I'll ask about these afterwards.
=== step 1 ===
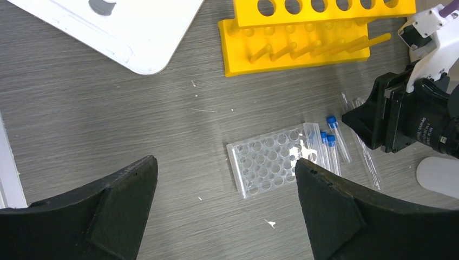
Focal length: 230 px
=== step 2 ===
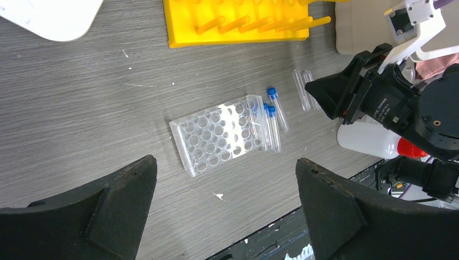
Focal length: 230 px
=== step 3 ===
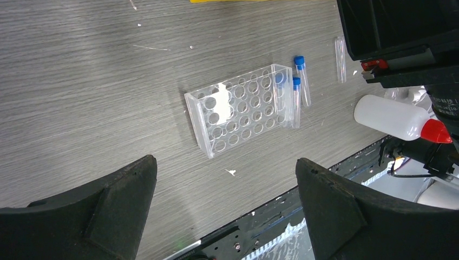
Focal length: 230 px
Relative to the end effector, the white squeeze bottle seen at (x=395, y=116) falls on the right.
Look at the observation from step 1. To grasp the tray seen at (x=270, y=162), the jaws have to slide right.
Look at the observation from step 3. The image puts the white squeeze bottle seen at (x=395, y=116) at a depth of 394 mm.
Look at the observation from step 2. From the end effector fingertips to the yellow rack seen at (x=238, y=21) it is 221 mm.
